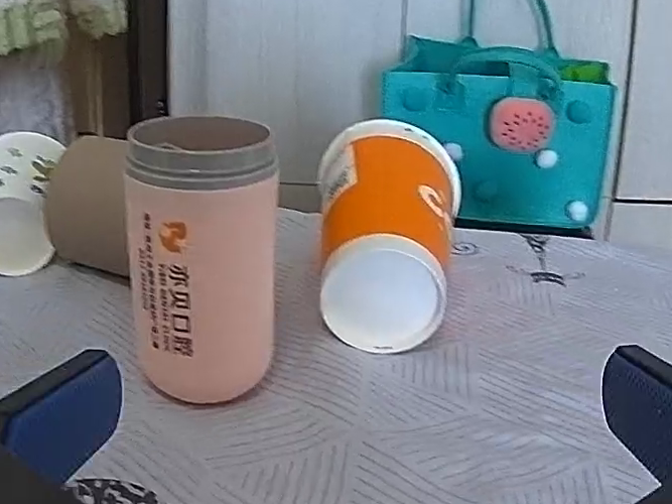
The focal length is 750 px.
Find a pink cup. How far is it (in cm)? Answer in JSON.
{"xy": [202, 176], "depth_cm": 26.4}
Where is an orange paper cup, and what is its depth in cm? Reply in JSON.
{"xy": [387, 180], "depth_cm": 38.9}
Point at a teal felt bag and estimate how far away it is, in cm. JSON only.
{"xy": [527, 122], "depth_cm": 88.1}
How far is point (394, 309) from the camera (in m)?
0.34
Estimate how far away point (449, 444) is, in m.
0.29
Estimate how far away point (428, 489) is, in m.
0.26
